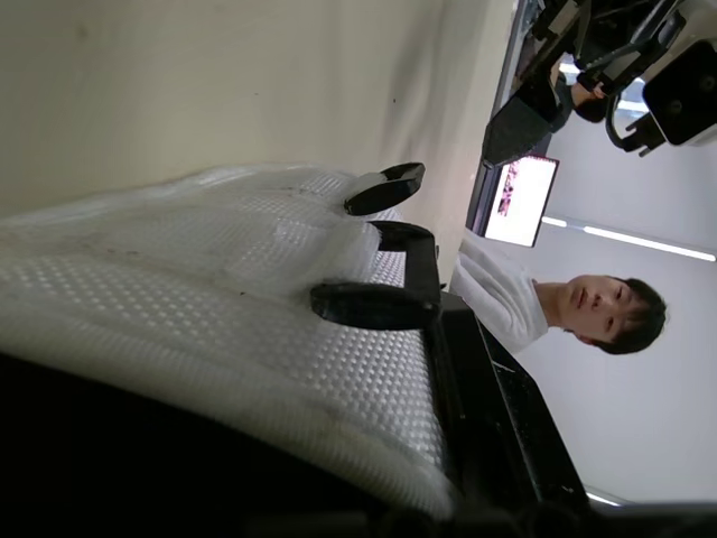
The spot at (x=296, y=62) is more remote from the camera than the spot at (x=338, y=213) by 0.030 m.
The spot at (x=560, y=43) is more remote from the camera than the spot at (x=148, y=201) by 0.130 m.
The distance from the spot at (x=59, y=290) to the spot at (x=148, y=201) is 0.034 m.
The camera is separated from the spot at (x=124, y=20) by 0.086 m.
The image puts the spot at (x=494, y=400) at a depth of 0.061 m.
